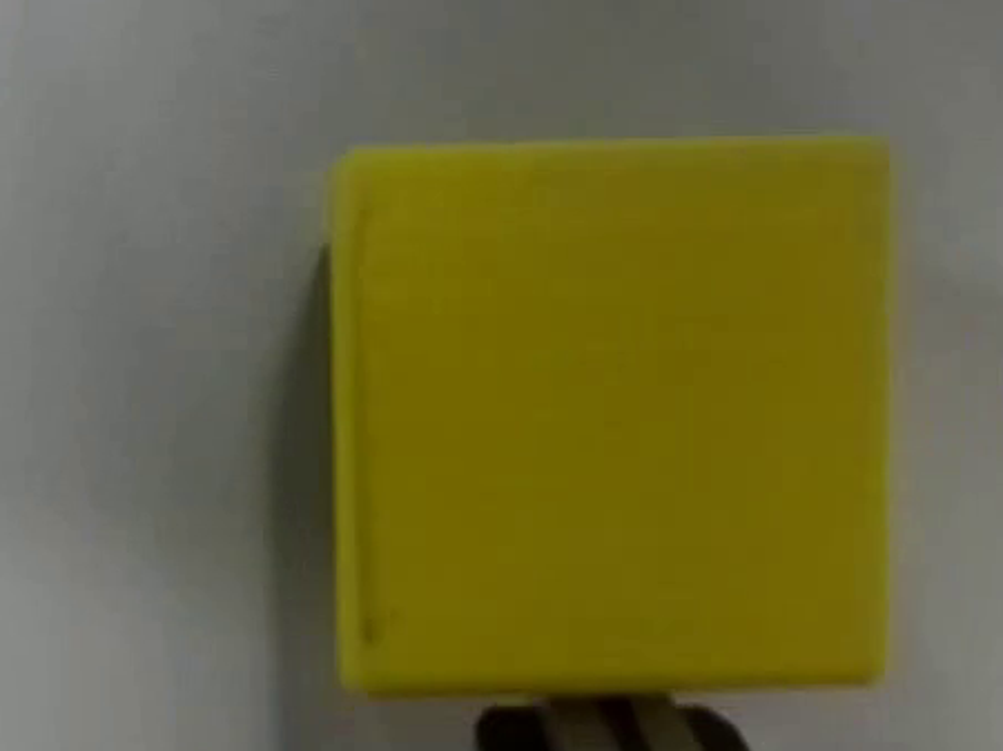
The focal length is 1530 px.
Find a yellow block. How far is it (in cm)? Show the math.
Location: (611, 362)
Endpoints: (334, 424), (887, 412)
Apparent size = √((887 − 334)² + (424 − 412)²) = 553 px
True size ≈ 5.2 cm
Distance = focal length × true size ÷ apparent size = 1530 × 5.2 ÷ 553 = 14.4 cm
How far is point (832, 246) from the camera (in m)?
0.14
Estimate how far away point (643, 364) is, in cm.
14.3
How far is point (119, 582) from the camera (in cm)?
18.8
